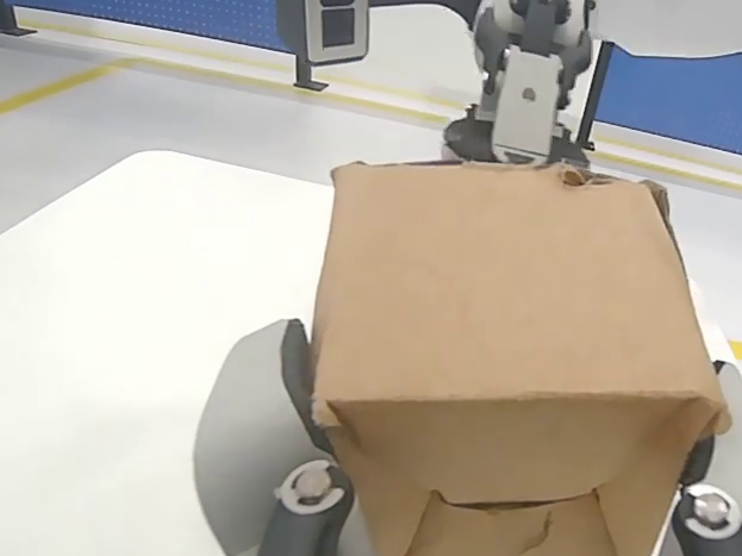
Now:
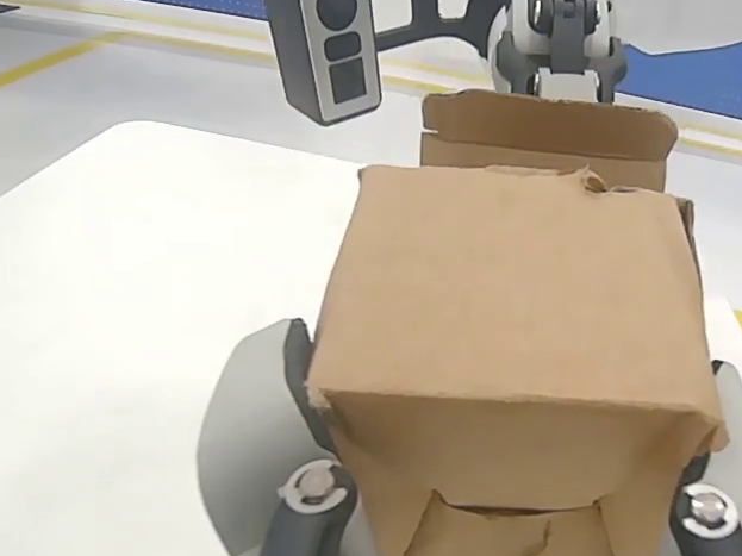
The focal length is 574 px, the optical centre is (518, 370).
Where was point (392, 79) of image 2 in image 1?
[400, 109]
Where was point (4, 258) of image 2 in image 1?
[16, 278]
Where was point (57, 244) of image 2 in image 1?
[69, 266]
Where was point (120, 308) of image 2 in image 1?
[128, 329]
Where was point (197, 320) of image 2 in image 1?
[201, 343]
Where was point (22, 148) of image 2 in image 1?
[33, 168]
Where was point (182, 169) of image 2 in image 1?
[192, 195]
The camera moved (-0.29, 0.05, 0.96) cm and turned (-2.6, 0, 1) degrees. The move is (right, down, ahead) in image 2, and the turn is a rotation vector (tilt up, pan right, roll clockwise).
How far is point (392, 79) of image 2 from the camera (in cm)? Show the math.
Match in image 1: (400, 109)
Lens distortion: small
Corrected for the turn = (400, 109) rotated by (2.6, 0, -1) degrees = (393, 79)
Shift in x = 393 - 392 = 1 px, too small to triangulate
Depth ~ 274.2 cm
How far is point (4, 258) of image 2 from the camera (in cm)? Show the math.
Match in image 1: (16, 278)
Lens distortion: too large to triangulate
Depth ~ 35.4 cm
